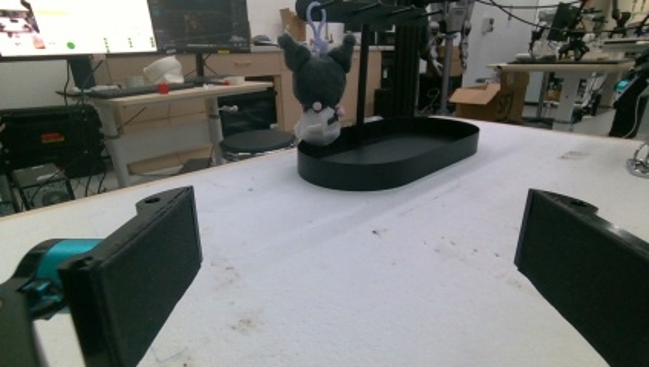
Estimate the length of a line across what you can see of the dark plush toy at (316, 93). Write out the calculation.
True size ≈ 10.0 cm
Edges: (316, 55), (316, 144)
Size in the image = 144 - 55 = 89 px
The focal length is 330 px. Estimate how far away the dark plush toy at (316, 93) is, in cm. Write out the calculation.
Depth = focal length * true size / size in the image = 330 * 10.0 / 89 = 37.1 cm
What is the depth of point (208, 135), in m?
1.959
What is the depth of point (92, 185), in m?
2.158
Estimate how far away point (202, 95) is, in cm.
142.2
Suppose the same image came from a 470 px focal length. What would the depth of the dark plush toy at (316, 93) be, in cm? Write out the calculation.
Depth = focal length * true size / size in the image = 470 * 10.0 / 89 = 52.8 cm
